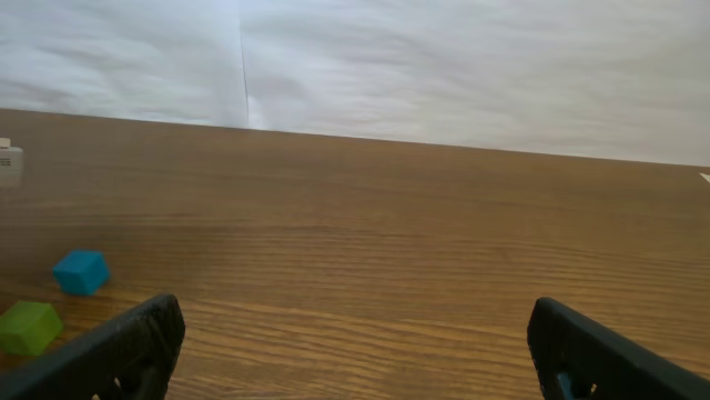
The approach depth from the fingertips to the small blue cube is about 16.3 centimeters.
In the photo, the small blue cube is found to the left of the gripper.
